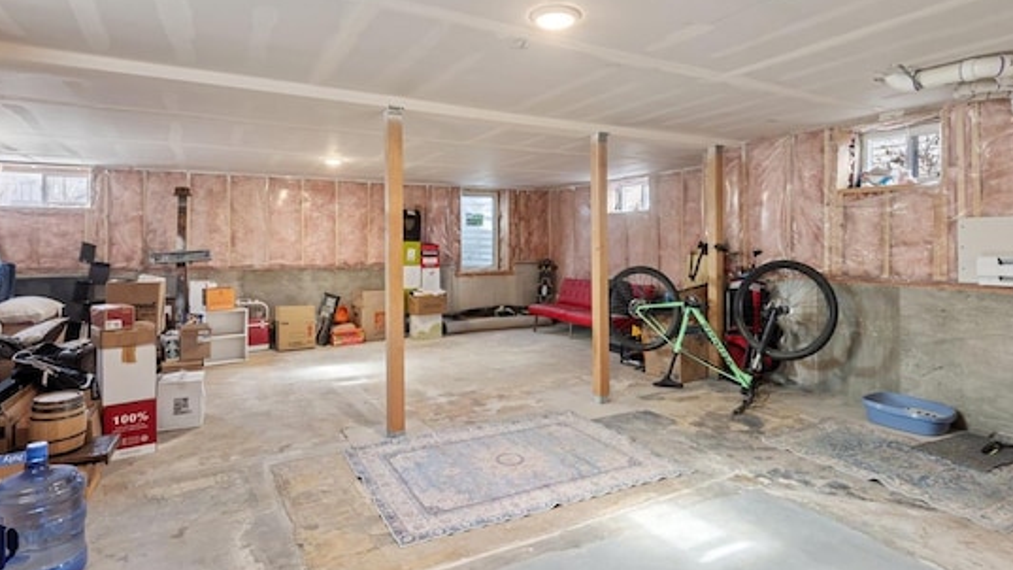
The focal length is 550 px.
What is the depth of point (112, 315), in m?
3.711
